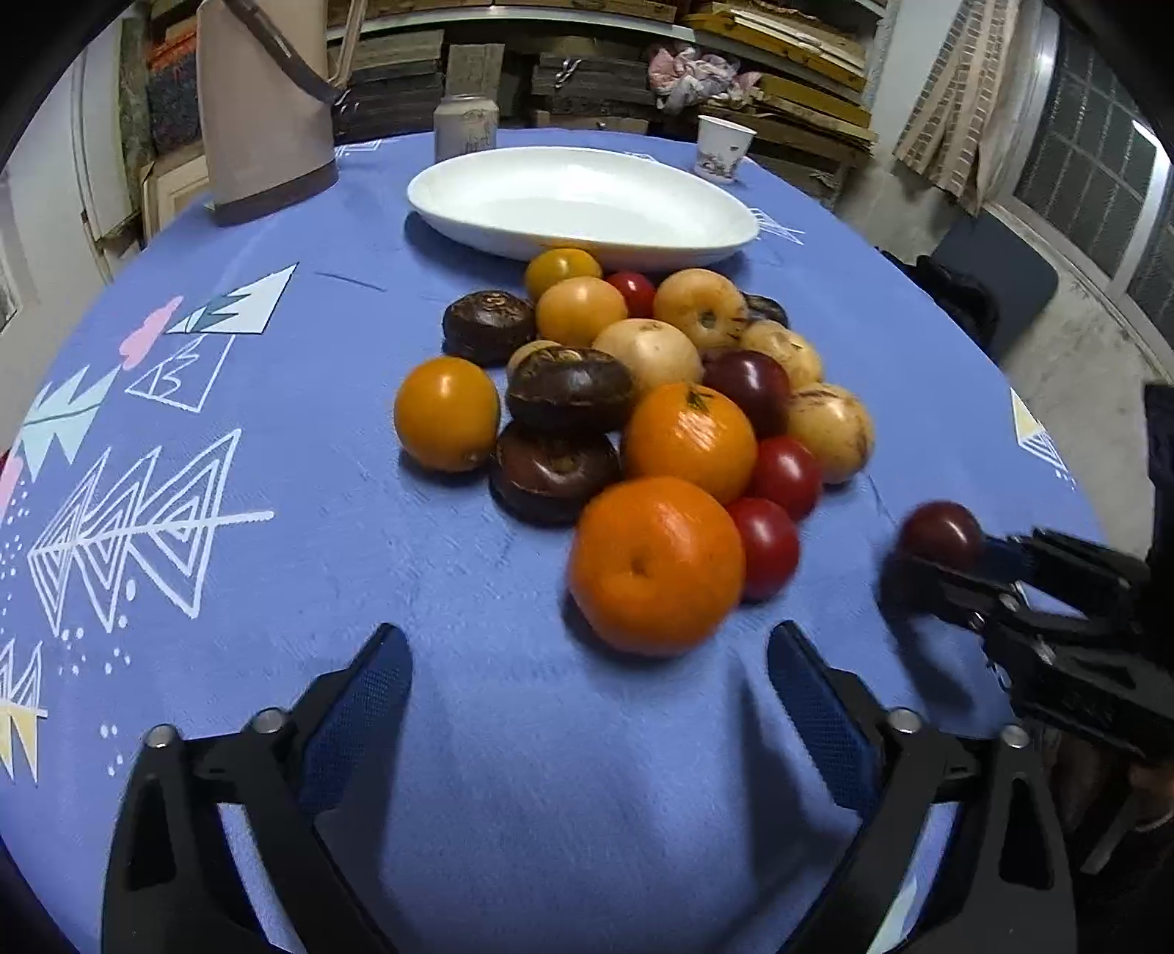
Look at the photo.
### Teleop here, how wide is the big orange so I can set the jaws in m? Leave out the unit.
0.045

